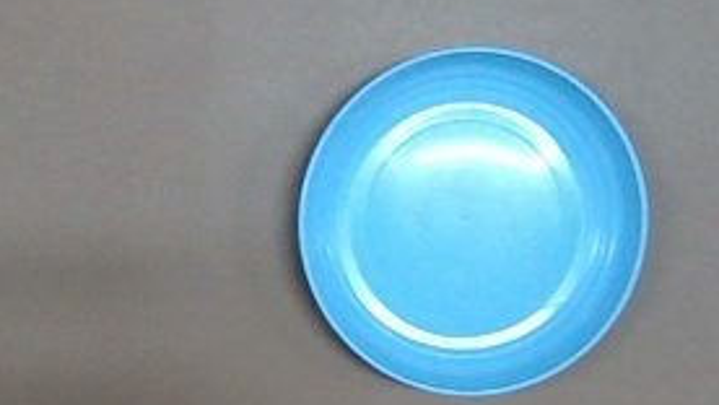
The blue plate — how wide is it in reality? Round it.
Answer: 20 cm
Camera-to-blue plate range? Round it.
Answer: 59 cm
